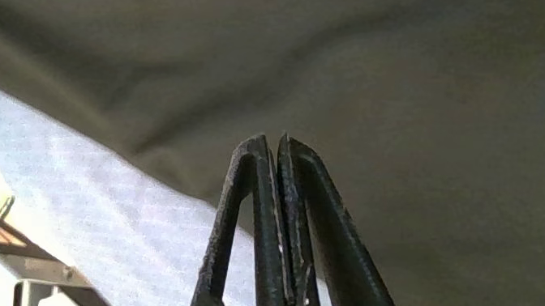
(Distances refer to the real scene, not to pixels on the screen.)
The straight-line distance between the spot at pixel (44, 23) and the spot at pixel (49, 135) is 53 mm.
The straight-line distance between the spot at pixel (428, 142) and the spot at pixel (360, 66) is 28 mm.
The straight-line distance between the spot at pixel (478, 286) and the spot at pixel (152, 15) is 135 mm.
Comparing how far the spot at pixel (428, 142) and the spot at pixel (49, 135) are from the camera, the farther is the spot at pixel (49, 135).
The spot at pixel (175, 151) has a depth from the camera of 185 mm.
Along the camera's viewing axis, the spot at pixel (44, 23) is 216 mm out.
From the lens, the spot at pixel (478, 286) is about 142 mm away.
In camera coordinates, the spot at pixel (360, 66) has a depth of 148 mm.
